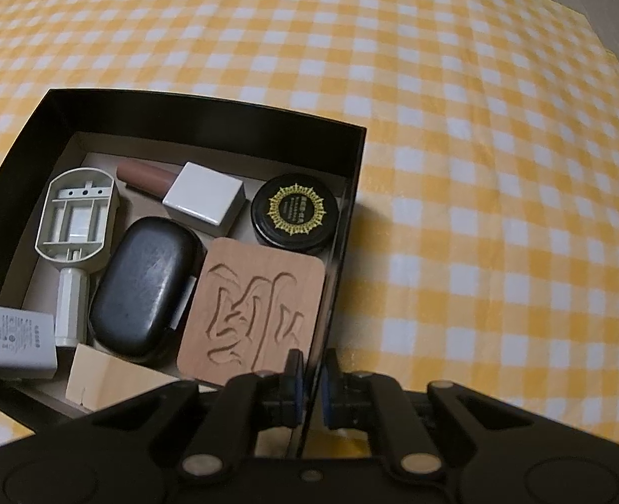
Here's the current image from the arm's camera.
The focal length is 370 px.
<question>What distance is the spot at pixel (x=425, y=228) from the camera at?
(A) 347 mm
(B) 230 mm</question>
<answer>B</answer>
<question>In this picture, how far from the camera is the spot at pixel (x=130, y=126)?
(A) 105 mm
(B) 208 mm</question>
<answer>B</answer>
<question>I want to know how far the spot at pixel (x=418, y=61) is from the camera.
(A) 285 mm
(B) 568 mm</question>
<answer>A</answer>
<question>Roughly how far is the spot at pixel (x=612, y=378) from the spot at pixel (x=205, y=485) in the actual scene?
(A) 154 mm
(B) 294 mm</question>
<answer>B</answer>
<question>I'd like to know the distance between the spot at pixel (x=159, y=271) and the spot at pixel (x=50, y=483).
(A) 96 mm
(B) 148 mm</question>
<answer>B</answer>
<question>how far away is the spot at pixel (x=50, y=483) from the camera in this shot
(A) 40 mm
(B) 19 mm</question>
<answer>A</answer>
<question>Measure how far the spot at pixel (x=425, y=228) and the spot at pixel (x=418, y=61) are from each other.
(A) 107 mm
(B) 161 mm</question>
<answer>B</answer>
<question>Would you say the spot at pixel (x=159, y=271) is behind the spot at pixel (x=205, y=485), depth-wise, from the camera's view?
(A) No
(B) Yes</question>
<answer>B</answer>
